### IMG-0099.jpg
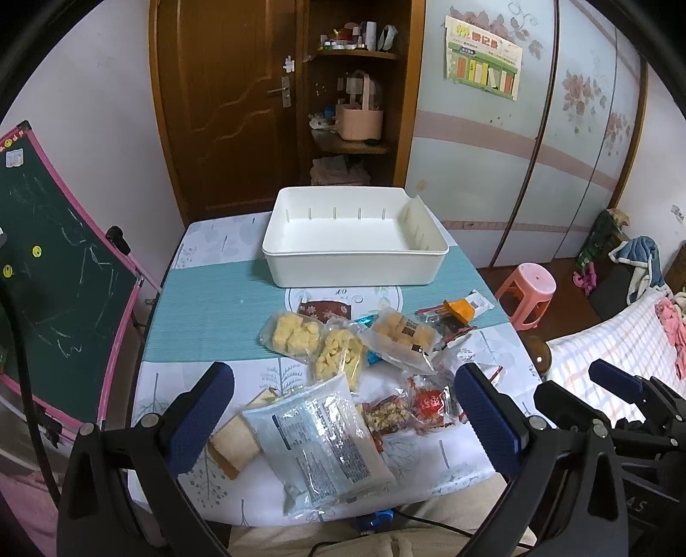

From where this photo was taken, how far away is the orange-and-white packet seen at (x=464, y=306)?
391 mm
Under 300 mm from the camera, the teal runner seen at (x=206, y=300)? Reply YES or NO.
NO
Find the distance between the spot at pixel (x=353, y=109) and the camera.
935 mm
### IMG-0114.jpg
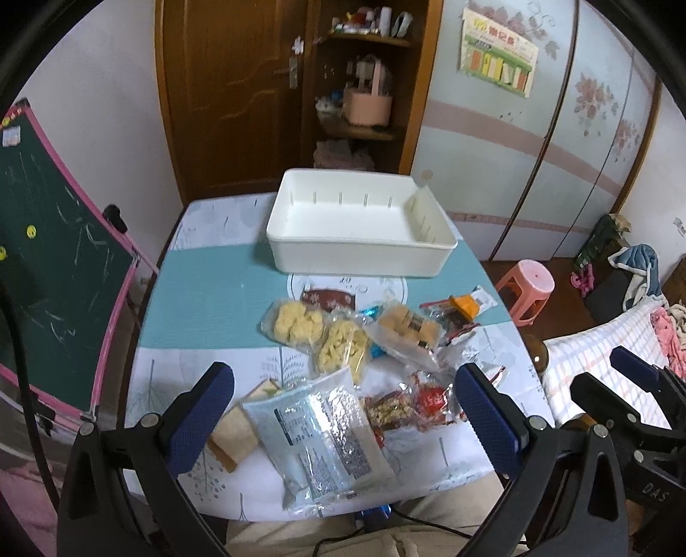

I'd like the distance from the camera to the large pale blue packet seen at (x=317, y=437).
246 mm
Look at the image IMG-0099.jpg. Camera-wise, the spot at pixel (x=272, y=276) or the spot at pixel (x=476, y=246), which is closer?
The spot at pixel (x=272, y=276)
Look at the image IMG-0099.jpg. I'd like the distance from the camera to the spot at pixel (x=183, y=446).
62 mm
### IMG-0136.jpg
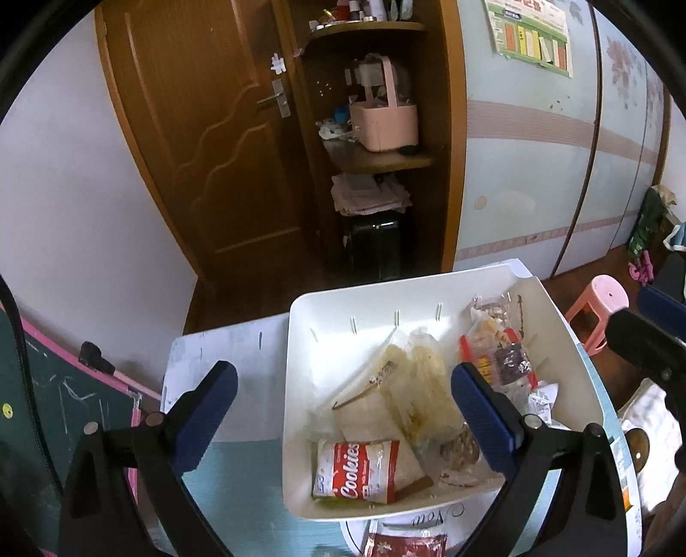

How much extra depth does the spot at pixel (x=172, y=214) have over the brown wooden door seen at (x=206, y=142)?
213 mm
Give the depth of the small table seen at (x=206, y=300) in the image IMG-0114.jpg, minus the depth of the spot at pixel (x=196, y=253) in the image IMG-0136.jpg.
-1011 mm
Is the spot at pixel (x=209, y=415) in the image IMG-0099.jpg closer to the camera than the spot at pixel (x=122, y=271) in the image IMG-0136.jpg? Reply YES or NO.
YES
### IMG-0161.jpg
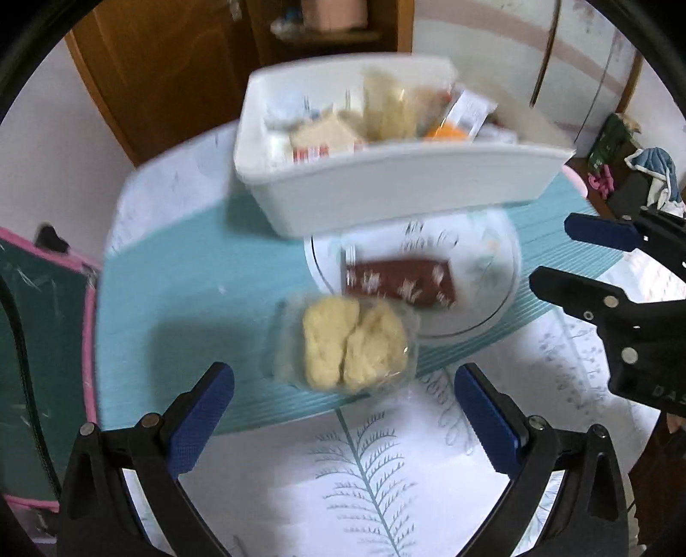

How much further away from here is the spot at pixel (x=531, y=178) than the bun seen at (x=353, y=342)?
26 mm
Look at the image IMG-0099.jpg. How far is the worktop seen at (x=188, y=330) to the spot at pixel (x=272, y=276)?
178 mm
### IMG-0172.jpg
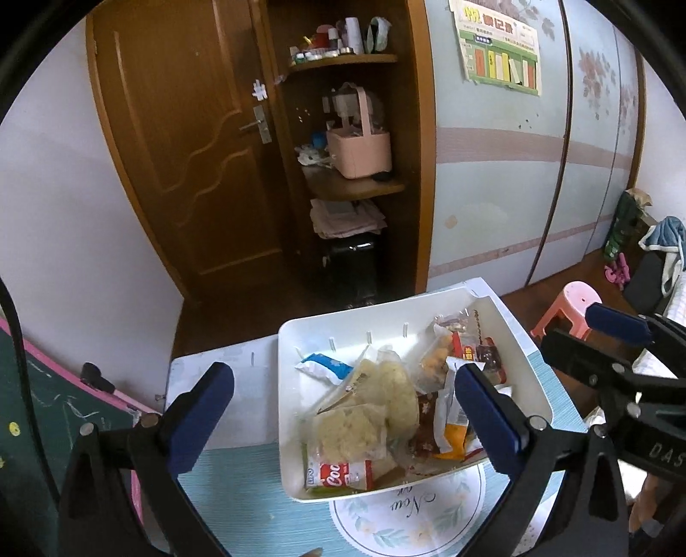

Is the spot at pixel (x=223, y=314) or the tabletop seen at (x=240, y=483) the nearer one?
The tabletop seen at (x=240, y=483)
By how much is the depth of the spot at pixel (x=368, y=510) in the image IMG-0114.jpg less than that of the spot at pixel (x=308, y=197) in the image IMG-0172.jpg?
1066 mm
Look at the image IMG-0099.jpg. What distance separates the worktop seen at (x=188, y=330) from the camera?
394 mm
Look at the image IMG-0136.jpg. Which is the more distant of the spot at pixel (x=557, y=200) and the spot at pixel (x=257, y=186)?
The spot at pixel (x=257, y=186)
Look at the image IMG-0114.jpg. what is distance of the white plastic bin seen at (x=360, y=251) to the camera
407 mm
